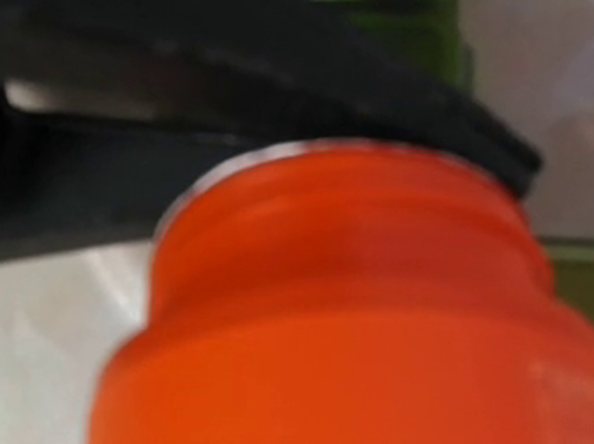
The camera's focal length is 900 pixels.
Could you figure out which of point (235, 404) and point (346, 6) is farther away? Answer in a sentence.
Of point (235, 404) and point (346, 6), the camera is farther from point (346, 6).

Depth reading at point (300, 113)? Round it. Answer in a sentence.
The photo places point (300, 113) at a depth of 8cm.

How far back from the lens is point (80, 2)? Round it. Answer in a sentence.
The z-distance from the camera to point (80, 2) is 7cm.

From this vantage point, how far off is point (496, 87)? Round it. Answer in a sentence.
Point (496, 87) is at a depth of 14cm.

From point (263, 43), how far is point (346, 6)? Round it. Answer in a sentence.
The straight-line distance between point (263, 43) and point (346, 6) is 4cm.

